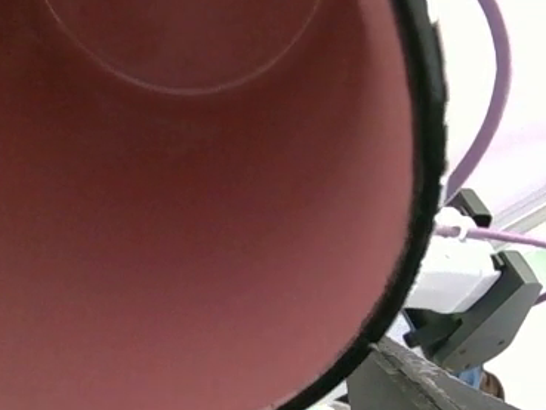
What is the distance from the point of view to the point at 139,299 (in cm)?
11.2

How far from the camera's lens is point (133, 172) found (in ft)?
0.434

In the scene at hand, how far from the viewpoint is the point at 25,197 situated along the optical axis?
0.377 feet

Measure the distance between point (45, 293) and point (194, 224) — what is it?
0.105ft

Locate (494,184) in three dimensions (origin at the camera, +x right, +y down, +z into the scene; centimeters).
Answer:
(28.8, -2.5, 87.5)

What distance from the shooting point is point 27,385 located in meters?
0.093

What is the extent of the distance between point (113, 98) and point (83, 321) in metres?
0.057

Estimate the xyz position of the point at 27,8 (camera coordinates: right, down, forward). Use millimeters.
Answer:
(-52, -41, 135)

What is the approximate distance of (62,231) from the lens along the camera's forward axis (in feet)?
0.382

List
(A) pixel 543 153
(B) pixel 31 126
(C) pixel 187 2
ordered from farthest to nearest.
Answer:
(A) pixel 543 153 > (C) pixel 187 2 > (B) pixel 31 126

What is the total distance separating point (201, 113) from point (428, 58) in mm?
96

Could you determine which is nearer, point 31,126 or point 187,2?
point 31,126

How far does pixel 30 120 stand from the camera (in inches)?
4.90

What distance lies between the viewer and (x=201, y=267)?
0.117m

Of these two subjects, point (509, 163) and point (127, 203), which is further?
point (509, 163)

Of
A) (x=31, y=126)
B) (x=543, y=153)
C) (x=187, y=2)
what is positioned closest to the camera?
(x=31, y=126)

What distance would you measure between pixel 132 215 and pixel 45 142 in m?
0.022

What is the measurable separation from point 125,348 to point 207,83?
73 mm

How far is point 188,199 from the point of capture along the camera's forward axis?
13.0cm

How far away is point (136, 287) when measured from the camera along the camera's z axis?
4.48 inches

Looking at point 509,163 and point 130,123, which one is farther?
point 509,163

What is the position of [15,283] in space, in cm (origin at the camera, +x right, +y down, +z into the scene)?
(-4.4, 1.3, 10.5)
